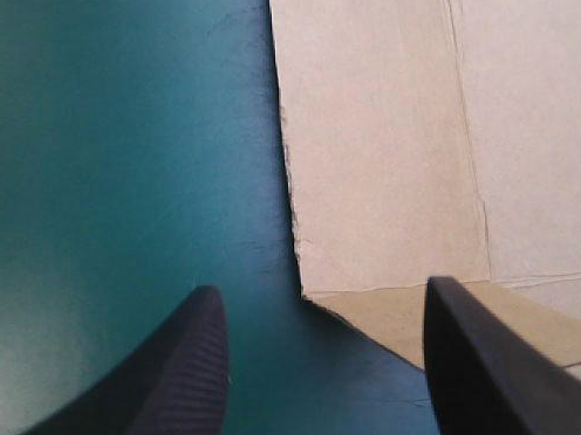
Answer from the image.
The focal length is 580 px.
the spot at pixel (464, 109) further than 140 mm from cam
(yes/no)
Answer: yes
I'd like to know the distance between the spot at pixel (464, 109) and the spot at pixel (552, 387). Reply in plain English.
Answer: Straight-line distance, the spot at pixel (464, 109) to the spot at pixel (552, 387): 238 mm.
hey which is further back, the spot at pixel (552, 387) or the spot at pixel (546, 32)
Reply in plain English.
Answer: For the spot at pixel (552, 387) versus the spot at pixel (546, 32), the deeper object is the spot at pixel (546, 32).
